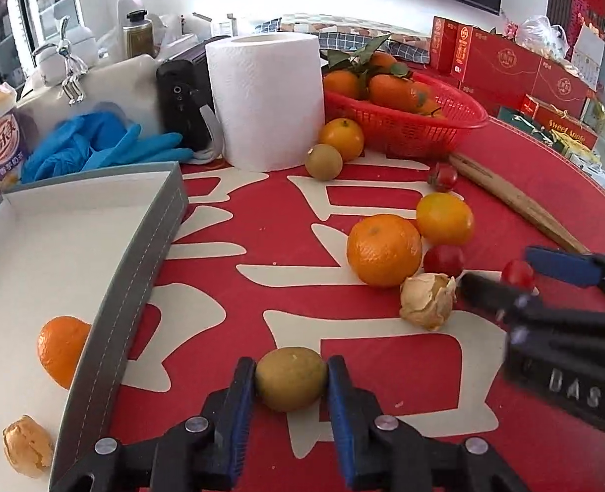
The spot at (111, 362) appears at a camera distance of eleven centimetres.
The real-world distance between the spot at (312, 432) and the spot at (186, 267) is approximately eleven centimetres.
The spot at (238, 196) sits twenty-one centimetres from the camera.
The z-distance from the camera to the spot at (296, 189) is twenty-one centimetres.
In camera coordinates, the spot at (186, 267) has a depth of sixteen centimetres.
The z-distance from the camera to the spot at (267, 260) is seventeen centimetres.
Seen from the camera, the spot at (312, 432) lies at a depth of ten centimetres.
